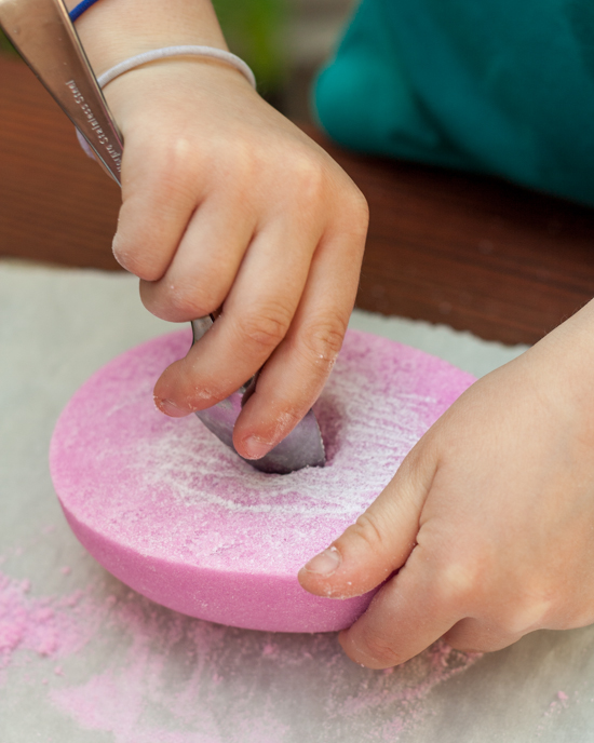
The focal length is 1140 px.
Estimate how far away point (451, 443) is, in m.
0.314
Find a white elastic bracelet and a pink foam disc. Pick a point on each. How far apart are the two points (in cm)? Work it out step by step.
White elastic bracelet: at (163, 56), depth ≈ 34.9 cm
Pink foam disc: at (228, 502), depth ≈ 34.7 cm
Gap across the image ≈ 13.8 cm
Depth gap = 34.9 − 34.7 = 0.2 cm
Total distance = √(gap across the image² + depth gap²) = √(13.8² + 0.2²) = 13.8 cm
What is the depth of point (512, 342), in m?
0.461
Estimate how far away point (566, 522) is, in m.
0.308
